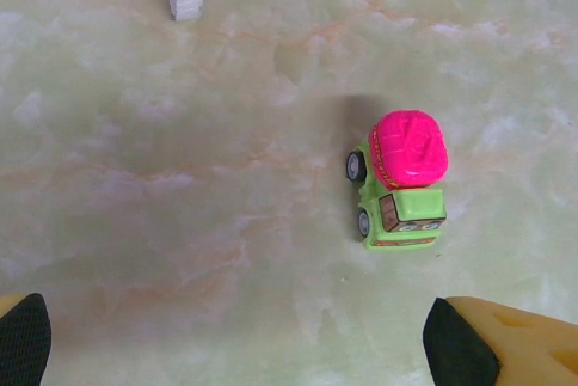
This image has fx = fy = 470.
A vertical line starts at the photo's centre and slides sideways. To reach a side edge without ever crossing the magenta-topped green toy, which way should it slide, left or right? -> left
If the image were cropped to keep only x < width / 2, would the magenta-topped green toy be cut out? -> yes
